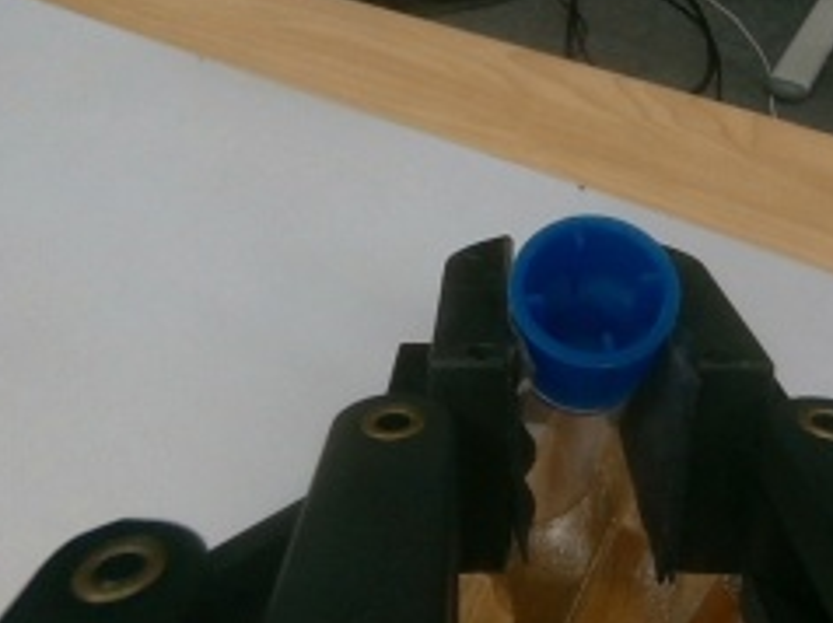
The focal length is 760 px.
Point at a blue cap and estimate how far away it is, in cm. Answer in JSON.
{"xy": [593, 285], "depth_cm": 8.7}
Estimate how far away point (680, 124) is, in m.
0.344
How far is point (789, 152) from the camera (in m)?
0.328
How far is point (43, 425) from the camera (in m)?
0.236
